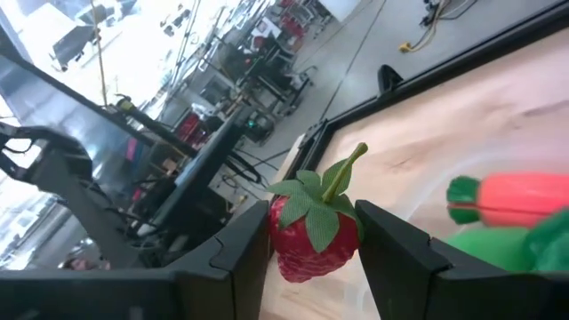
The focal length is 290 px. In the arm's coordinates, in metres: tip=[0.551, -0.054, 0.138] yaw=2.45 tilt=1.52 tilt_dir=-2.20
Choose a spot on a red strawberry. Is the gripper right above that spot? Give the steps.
Red strawberry: pixel (310, 239)
Where the gripper would land: (314, 211)
Gap right in the picture ≈ 0.001 m
Gap up in the picture ≈ -0.020 m
Picture right, in the arm's axes = (cos(yaw), sin(yaw)) = (cos(2.45), sin(2.45)) = (-0.770, 0.638)
Picture up, in the arm's axes = (-sin(yaw), cos(yaw)) = (-0.638, -0.770)
Move = gap right * picture right + gap up * picture up = 0.001 * (-0.770, 0.638) + (-0.020) * (-0.638, -0.770) = (0.012, 0.016) m
New position = tip + move = (0.551, -0.054) + (0.012, 0.016) = (0.563, -0.038) m
Length of the move = sqrt(0.012^2 + 0.016^2) = 0.02000 m
Lined up (within 0.02 m)? 0.02000 >= 0.02, so no
